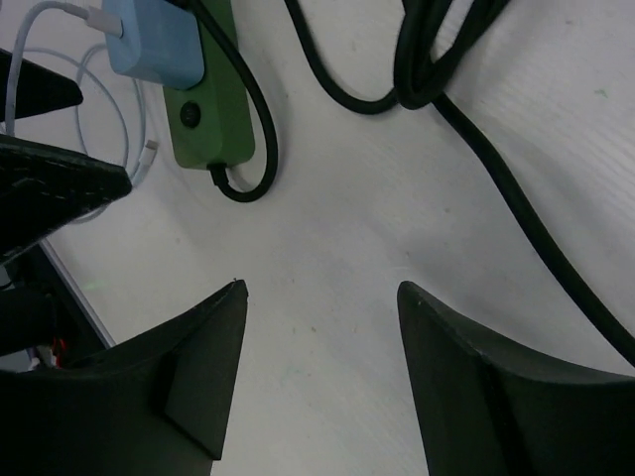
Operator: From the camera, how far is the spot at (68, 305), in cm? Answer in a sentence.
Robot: Looking through the camera, the spot at (68, 305) is about 39.8cm away.
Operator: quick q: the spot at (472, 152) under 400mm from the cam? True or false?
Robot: true
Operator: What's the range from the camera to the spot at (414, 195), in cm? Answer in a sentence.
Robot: Relative to the camera, the spot at (414, 195) sits at a depth of 20.2cm.
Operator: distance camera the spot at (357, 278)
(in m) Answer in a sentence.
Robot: In camera coordinates, the spot at (357, 278) has a depth of 0.225m.
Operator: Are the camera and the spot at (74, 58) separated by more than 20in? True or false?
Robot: false
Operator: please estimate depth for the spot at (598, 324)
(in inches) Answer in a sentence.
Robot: Along the camera's viewing axis, the spot at (598, 324) is 6.3in out.
